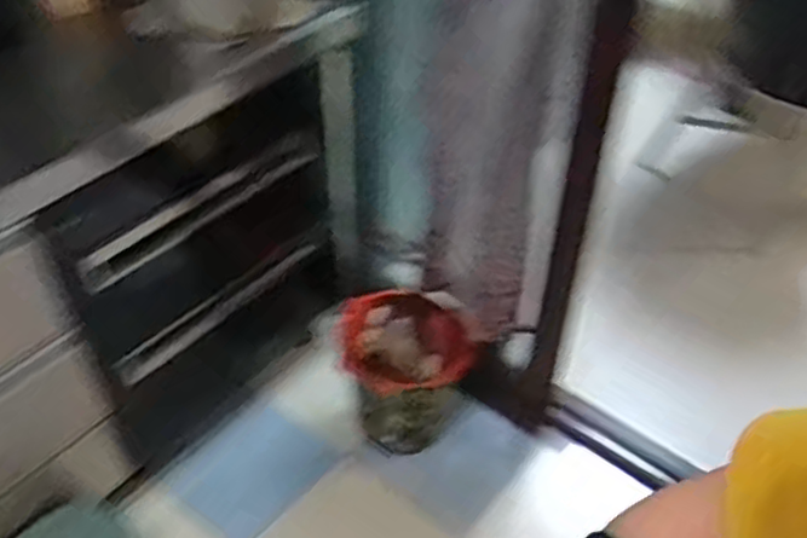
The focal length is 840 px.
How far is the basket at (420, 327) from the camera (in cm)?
171.9
